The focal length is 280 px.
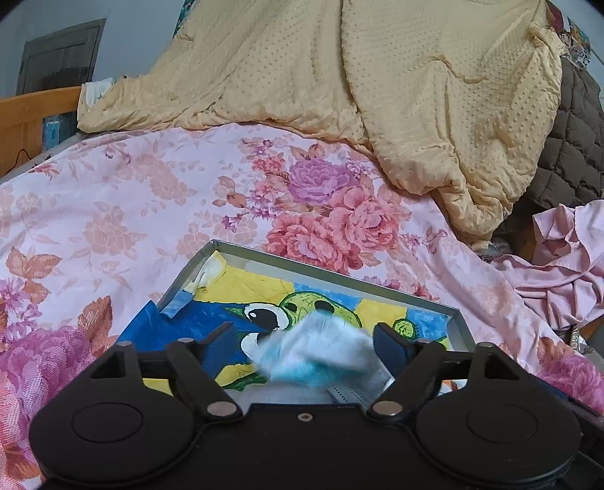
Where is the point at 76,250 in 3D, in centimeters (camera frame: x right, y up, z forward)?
(-24.4, 1.0, 22.7)

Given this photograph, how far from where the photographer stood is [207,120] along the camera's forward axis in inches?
21.28

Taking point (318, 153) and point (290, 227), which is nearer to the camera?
point (290, 227)

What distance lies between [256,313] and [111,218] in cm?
21.9

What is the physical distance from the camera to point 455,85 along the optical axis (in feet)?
2.074

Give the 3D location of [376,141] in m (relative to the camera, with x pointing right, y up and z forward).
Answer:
(0.151, 0.252, 0.548)

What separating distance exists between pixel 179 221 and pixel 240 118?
313mm

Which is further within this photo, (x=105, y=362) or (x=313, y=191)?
(x=313, y=191)

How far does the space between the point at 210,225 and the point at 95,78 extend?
131.0 centimetres

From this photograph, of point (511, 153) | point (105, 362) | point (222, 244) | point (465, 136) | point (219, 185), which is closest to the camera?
point (105, 362)

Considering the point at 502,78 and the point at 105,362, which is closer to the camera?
the point at 105,362

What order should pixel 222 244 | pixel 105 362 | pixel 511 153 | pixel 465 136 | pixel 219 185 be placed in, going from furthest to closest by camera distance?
pixel 465 136
pixel 511 153
pixel 219 185
pixel 222 244
pixel 105 362

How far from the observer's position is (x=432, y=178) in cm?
48.5

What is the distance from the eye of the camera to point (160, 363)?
0.084 metres

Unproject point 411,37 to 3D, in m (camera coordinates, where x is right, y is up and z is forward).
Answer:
(0.328, 0.691, 0.622)

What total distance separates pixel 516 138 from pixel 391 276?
1.561 ft

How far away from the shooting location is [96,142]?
0.336 meters

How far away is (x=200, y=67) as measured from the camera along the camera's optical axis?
0.640m

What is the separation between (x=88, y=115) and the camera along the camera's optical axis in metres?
0.397

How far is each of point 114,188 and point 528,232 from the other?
83.9cm

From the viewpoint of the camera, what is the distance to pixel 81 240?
238mm

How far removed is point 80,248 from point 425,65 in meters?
0.924

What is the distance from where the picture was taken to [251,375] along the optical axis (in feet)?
0.784
